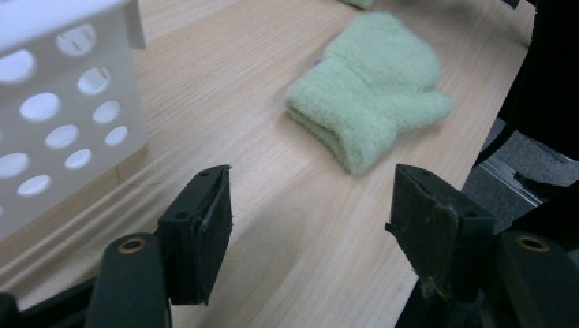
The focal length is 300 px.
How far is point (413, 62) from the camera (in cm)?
17.8
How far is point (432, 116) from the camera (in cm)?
17.3
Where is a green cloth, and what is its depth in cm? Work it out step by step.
Pixel: (365, 97)
Opposite edges: (327, 48), (408, 129)
Size in pixels = √((408 − 327)² + (129 − 48)²) = 115 px
True size ≈ 6.5 cm
Distance = focal length × true size ÷ size in pixels = 300 × 6.5 ÷ 115 = 17.0 cm
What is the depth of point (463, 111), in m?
0.209
